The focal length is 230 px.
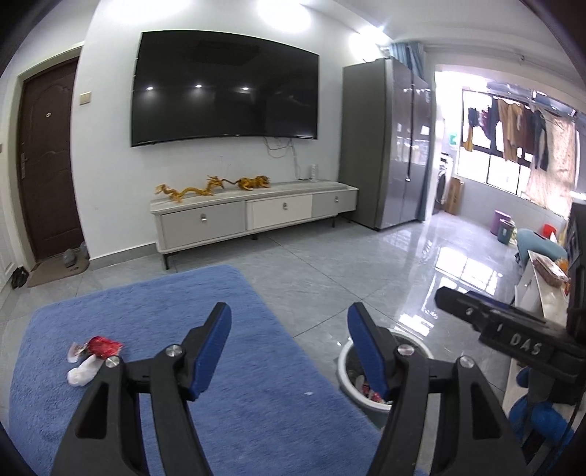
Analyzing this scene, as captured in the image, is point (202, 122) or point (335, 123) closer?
point (202, 122)

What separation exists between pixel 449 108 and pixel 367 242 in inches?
125.13

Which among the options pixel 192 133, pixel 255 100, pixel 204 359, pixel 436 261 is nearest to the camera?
pixel 204 359

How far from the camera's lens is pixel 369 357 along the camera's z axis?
8.2cm

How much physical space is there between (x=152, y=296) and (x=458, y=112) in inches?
179.06

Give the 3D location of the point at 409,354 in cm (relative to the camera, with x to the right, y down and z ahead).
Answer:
(4.5, 4.1, 7.0)

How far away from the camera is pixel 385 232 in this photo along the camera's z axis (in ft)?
6.863

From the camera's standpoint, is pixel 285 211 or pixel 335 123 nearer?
pixel 285 211

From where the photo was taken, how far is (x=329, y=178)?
89.11 inches

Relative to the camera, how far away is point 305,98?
1.660 metres

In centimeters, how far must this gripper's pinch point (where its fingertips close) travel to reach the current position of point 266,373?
19.9

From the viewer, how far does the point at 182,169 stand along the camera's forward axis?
4.615 feet

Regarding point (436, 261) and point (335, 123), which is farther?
point (335, 123)

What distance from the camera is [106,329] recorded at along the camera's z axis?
0.948 feet

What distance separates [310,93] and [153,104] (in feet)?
4.318

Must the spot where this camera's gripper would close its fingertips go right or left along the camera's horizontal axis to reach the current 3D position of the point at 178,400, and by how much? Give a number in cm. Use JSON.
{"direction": "left", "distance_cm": 3.4}

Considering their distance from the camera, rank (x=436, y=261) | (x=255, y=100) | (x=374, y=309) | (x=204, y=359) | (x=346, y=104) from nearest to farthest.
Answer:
(x=204, y=359), (x=374, y=309), (x=255, y=100), (x=436, y=261), (x=346, y=104)

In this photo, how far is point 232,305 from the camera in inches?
15.56

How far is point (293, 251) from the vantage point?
5.425ft

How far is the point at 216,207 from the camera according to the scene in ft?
4.566

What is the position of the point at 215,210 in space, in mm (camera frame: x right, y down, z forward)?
(-481, -233, 1395)

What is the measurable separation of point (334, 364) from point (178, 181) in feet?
4.887

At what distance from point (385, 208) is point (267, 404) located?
6.799ft

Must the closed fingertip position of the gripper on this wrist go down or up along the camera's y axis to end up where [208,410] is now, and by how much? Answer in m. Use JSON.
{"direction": "down", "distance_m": 0.166}

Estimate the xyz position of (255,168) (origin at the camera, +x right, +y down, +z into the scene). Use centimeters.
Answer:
(-28.3, -63.6, 175.4)

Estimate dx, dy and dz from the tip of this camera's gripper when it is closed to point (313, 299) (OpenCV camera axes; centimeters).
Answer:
(12.5, 24.2, 102.6)

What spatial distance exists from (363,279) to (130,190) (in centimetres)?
167.3
